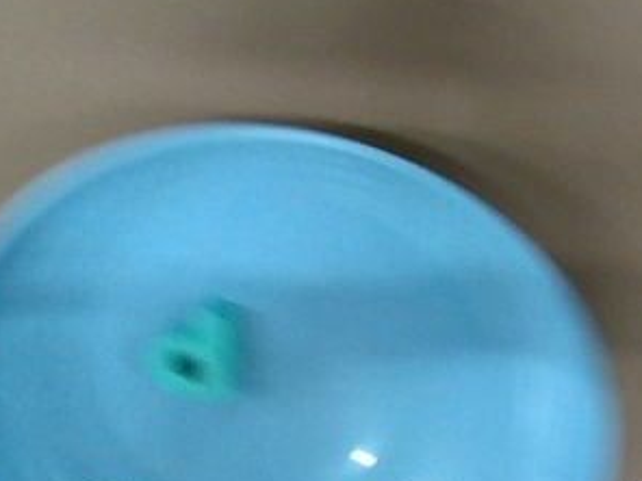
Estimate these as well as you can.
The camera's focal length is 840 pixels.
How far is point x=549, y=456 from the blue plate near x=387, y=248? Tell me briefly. Roughly 85 mm in a straight line.
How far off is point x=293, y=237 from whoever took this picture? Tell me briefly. Approximately 248 mm.
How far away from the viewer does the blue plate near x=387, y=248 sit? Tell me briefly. About 244 mm from the camera.
